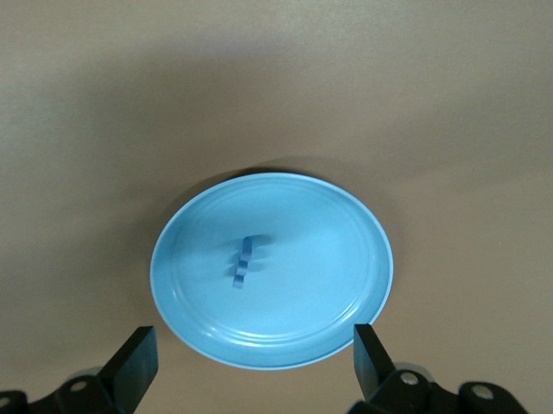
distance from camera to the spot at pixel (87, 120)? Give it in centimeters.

It's 23.5 cm away.

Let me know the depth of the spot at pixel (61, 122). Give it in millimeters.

I'd say 234 mm.

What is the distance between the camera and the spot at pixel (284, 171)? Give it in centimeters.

It's about 25.8 cm away.

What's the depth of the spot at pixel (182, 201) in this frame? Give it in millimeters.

About 265 mm.

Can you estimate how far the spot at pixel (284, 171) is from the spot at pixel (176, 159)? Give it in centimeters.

Just about 8.2 cm.

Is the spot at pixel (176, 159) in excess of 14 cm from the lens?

yep

